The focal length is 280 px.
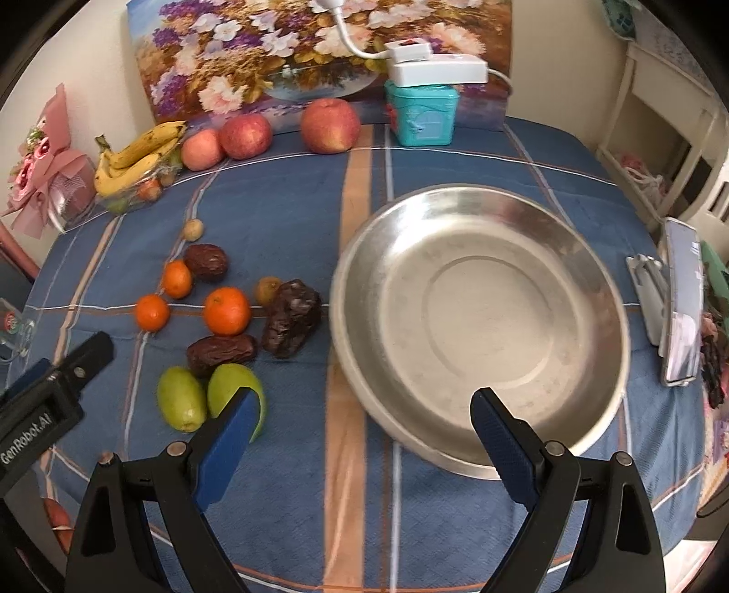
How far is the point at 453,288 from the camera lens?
8.32 inches

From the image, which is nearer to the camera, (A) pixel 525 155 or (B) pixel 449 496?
(B) pixel 449 496

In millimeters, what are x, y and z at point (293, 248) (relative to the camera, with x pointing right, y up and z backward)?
(-62, 58, -239)

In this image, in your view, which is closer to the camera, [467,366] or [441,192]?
[467,366]

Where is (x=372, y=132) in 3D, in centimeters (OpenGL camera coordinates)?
(1.3, 25.5, -33.5)

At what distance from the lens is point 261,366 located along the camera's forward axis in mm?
194

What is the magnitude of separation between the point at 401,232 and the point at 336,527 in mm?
224

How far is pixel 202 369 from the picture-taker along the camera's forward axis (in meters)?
0.172

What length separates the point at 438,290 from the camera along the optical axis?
211mm

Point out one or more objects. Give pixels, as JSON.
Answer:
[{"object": "green fruit", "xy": [236, 386]}, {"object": "stand", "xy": [681, 301]}]

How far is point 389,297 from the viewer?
0.209 meters

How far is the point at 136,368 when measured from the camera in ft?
0.652

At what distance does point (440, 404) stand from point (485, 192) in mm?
185

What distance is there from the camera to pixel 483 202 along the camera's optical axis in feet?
0.731

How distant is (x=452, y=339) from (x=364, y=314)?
0.066 m

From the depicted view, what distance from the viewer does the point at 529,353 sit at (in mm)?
181

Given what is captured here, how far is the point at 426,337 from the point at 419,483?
10.0 centimetres
